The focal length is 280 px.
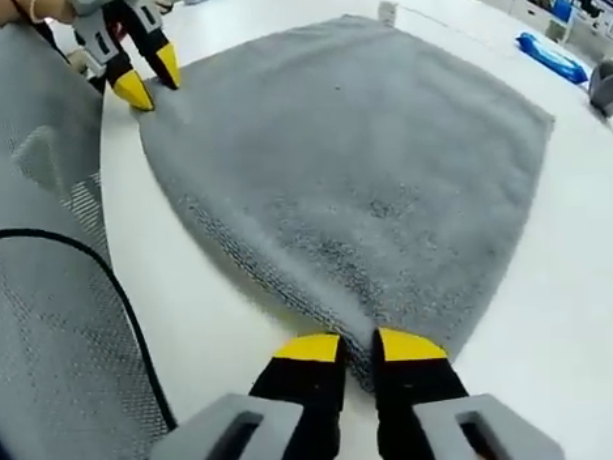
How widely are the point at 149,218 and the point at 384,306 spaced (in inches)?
6.05

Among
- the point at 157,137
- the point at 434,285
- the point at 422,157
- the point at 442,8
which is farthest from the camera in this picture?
the point at 442,8

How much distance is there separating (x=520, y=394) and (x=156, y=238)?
232mm

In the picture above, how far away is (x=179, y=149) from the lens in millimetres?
189

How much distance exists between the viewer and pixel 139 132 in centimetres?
21.1

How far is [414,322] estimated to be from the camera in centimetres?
11.8

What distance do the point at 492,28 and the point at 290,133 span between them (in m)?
0.626

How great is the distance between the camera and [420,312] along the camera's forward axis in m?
0.120

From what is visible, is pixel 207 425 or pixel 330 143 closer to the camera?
pixel 207 425

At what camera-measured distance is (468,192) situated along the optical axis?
0.513 feet

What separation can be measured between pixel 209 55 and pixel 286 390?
0.349m

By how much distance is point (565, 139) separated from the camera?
7.82 inches

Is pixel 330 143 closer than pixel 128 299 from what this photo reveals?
No

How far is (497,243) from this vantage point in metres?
0.137

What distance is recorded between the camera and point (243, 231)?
0.150 meters

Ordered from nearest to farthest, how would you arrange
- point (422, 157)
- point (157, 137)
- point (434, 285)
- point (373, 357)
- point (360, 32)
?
point (373, 357) → point (434, 285) → point (422, 157) → point (157, 137) → point (360, 32)

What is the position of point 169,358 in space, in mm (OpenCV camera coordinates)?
(-74, 68, 121)

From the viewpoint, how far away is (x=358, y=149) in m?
0.179

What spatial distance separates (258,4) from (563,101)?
0.582 meters

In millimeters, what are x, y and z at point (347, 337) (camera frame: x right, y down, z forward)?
(16, 47, 113)

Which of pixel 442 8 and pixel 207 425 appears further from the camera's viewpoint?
pixel 442 8

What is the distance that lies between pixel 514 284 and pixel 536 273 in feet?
0.075

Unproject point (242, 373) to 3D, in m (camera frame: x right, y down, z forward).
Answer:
(-0.033, 0.069, 0.119)
